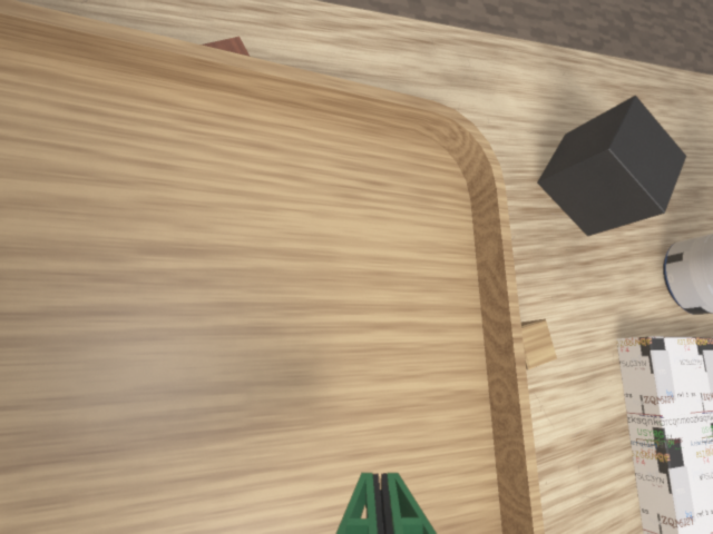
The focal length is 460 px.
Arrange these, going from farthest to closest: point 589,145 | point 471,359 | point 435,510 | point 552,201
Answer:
point 552,201 → point 589,145 → point 471,359 → point 435,510

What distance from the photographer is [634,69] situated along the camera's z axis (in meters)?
0.361

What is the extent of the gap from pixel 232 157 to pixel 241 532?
15.1cm

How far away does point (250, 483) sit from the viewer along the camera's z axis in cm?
17.9

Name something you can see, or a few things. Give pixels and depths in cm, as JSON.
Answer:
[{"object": "tray", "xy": [245, 295], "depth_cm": 19.3}, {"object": "cube", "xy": [614, 169], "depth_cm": 25.1}, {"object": "block", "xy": [537, 343], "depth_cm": 23.4}]

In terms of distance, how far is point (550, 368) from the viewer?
26.2 centimetres

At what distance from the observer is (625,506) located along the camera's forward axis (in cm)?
26.5

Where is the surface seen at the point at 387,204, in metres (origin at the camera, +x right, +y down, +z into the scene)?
(0.015, -0.031, 0.232)

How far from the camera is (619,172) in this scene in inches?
9.86

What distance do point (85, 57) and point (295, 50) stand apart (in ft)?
0.315

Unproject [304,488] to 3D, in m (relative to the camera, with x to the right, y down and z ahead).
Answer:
(-0.021, 0.090, 0.187)

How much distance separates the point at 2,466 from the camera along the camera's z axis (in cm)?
14.9

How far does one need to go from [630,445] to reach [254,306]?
0.784ft

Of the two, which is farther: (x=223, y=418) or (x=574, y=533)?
(x=574, y=533)

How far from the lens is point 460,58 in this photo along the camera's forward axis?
0.925ft

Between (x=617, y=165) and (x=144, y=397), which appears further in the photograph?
(x=617, y=165)

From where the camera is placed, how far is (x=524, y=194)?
281 mm

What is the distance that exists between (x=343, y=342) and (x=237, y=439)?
59 mm
